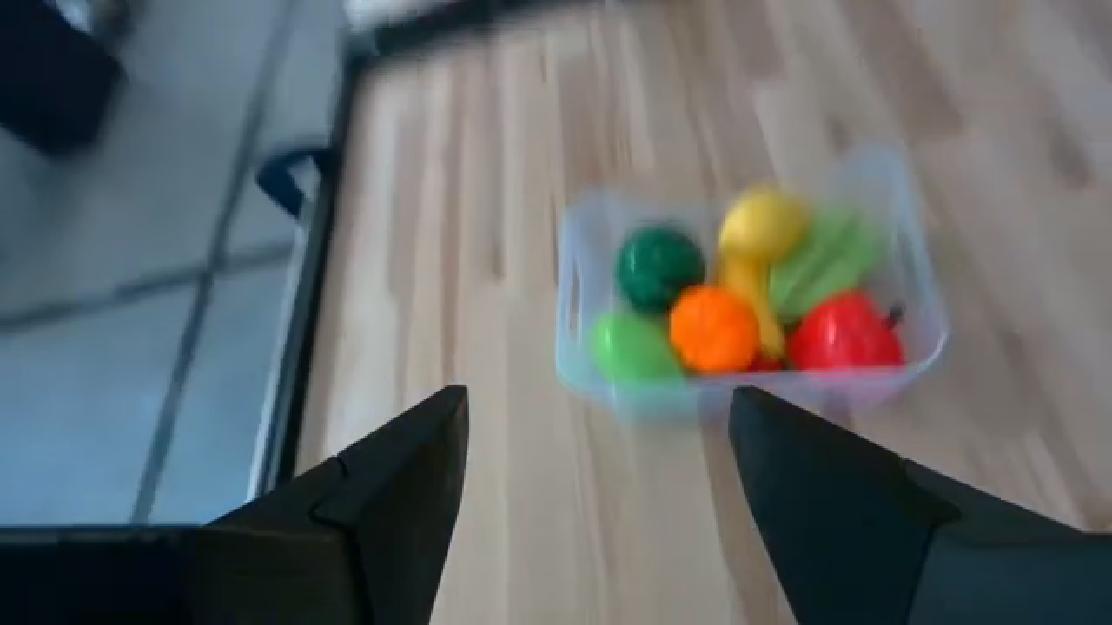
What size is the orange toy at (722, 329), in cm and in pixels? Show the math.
True span ≈ 5.0 cm
Opposite edges: (669, 329), (758, 329)
Apparent span = 758 - 669 = 89 px
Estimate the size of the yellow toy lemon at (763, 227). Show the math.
True span ≈ 4.5 cm
Opposite edges: (728, 212), (798, 242)
Apparent span = √((798 - 728)² + (242 - 212)²) = 76 px
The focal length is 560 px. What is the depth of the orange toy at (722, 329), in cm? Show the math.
Distance = focal length · true span / apparent span = 560 · 5.0 / 89 = 31.5 cm
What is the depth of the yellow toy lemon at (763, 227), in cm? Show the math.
Distance = focal length · true span / apparent span = 560 · 4.5 / 76 = 33.2 cm
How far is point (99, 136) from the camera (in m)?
2.71
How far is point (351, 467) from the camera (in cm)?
7.1
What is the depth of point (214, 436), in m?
1.65
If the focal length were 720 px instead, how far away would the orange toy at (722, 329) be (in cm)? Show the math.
Distance = focal length · true span / apparent span = 720 · 5.0 / 89 = 40.4 cm
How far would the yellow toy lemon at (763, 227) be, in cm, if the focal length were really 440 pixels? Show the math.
Distance = focal length · true span / apparent span = 440 · 4.5 / 76 = 26.1 cm
